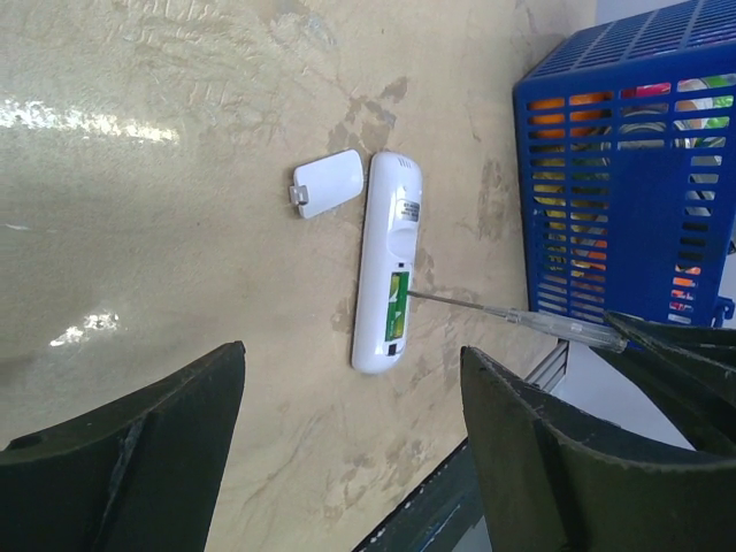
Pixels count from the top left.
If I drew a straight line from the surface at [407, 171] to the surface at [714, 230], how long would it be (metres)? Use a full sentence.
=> The segment joining the surface at [407, 171] and the surface at [714, 230] has a length of 0.311 metres.
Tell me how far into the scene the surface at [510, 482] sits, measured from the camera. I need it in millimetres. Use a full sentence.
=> The surface at [510, 482] appears at a camera distance of 94 millimetres.
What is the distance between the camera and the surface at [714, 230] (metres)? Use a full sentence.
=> In this image, the depth of the surface at [714, 230] is roughly 0.400 metres.
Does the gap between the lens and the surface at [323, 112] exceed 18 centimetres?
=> yep
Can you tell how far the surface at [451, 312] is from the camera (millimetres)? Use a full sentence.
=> The range from the camera to the surface at [451, 312] is 409 millimetres.
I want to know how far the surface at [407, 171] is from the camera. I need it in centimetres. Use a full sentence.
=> The estimated depth of the surface at [407, 171] from the camera is 28.0 centimetres.
